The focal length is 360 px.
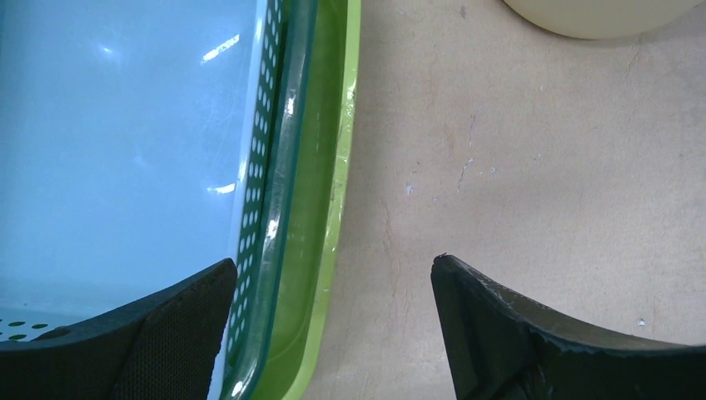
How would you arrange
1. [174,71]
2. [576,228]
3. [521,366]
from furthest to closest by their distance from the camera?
1. [576,228]
2. [174,71]
3. [521,366]

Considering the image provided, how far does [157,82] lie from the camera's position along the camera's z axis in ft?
0.839

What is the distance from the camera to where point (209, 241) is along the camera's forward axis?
25.9 cm

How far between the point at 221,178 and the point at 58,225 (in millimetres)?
122

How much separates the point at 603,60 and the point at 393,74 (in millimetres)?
175

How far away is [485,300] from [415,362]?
21.1cm

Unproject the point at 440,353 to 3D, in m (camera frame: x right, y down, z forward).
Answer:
(0.064, 0.118, 0.281)

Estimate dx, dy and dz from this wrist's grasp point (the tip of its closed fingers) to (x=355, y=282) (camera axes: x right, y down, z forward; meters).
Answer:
(0.006, 0.038, 0.137)

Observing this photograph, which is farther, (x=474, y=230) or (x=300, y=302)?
(x=474, y=230)

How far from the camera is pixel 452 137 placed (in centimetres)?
29.2

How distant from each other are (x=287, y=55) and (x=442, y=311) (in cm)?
15.5

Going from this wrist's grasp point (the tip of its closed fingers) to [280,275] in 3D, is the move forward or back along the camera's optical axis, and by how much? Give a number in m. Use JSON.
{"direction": "forward", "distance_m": 0.048}

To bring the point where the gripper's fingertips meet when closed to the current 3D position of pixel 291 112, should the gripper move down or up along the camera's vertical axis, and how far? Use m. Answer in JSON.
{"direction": "up", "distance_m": 0.075}

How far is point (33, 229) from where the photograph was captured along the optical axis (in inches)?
10.01

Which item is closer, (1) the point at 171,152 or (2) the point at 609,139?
(1) the point at 171,152

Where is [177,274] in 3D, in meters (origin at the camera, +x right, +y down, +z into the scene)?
(-0.132, 0.052, 0.259)

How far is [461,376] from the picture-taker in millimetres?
113

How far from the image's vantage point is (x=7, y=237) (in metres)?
0.253

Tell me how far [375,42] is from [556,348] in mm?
287

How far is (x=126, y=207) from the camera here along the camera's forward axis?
257 millimetres

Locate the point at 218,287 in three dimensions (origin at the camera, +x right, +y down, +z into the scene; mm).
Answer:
(-50, 30, 127)

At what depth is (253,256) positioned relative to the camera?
192 millimetres

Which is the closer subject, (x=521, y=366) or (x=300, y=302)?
(x=521, y=366)

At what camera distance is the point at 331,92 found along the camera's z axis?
0.721 feet

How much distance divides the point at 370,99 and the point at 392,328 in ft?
0.609

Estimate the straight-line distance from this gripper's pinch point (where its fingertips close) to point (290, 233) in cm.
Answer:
7.5

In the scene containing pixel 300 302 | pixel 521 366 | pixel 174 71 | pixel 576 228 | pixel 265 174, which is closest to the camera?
pixel 521 366
